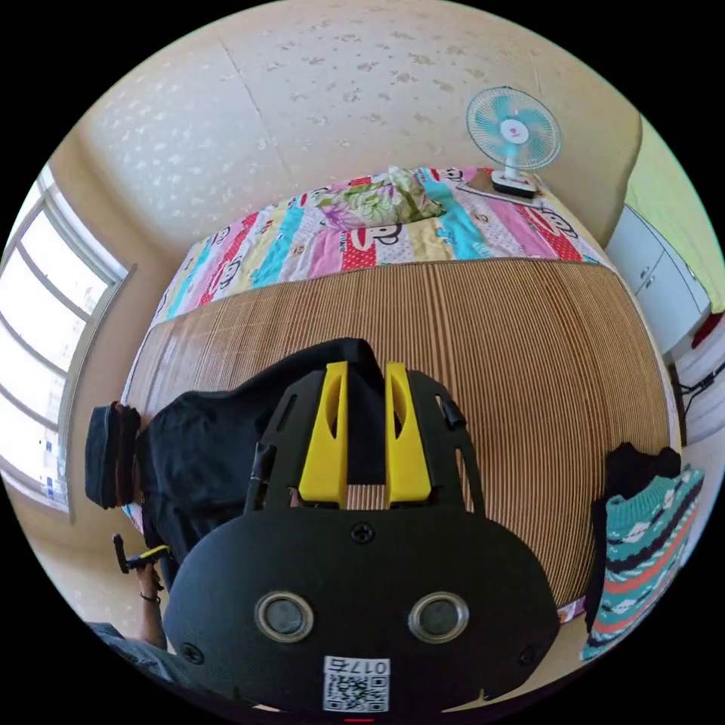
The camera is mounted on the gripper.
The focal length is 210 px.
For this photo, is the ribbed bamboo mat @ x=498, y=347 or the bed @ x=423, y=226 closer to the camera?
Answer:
the ribbed bamboo mat
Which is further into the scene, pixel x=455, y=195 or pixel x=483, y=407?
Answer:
pixel x=455, y=195
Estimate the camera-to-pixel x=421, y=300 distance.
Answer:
about 386 millimeters
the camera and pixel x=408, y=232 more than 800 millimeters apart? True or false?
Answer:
false
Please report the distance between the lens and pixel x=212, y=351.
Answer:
about 479 millimeters
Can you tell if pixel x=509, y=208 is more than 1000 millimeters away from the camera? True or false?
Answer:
false
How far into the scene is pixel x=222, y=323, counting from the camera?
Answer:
about 513 millimeters
